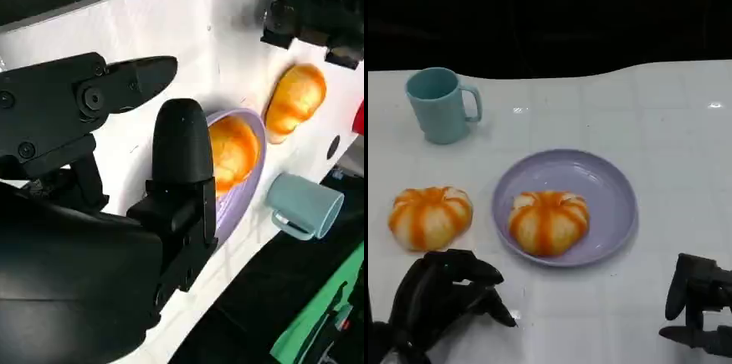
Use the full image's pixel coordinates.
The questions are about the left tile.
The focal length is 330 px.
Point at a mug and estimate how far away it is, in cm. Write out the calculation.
Pixel: (305, 205)
Endpoints: (266, 195), (334, 221)
Apparent size = sqrt((334 - 266)^2 + (221 - 195)^2) = 73 px
Actual size ≈ 10.8 cm
Distance = focal length * actual size / apparent size = 330 * 10.8 / 73 = 48.8 cm
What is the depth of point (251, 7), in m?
0.305
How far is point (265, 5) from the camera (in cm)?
32.1
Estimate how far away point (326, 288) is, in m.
0.911
